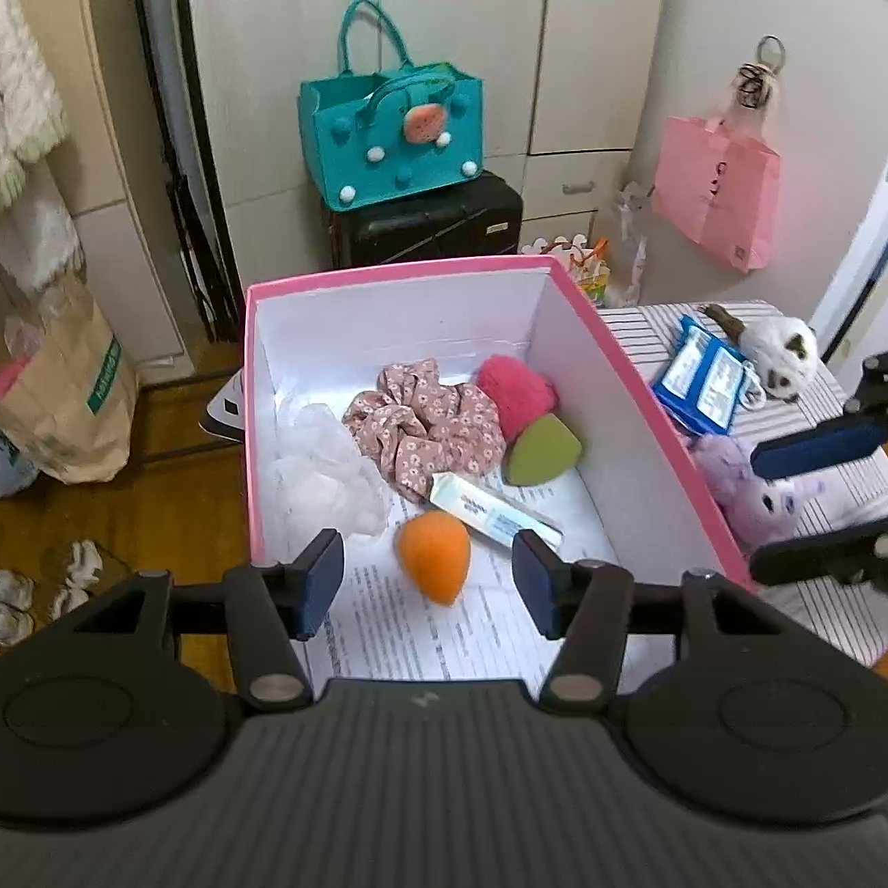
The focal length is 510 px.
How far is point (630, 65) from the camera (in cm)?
89.4
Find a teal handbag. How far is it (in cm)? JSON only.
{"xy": [389, 134], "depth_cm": 69.8}
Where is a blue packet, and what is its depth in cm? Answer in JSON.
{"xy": [704, 383], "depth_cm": 38.0}
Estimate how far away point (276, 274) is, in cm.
98.9
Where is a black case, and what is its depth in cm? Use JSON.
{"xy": [473, 217], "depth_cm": 82.8}
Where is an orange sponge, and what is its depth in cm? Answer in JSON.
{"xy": [435, 541], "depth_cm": 26.7}
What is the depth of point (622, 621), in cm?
7.9
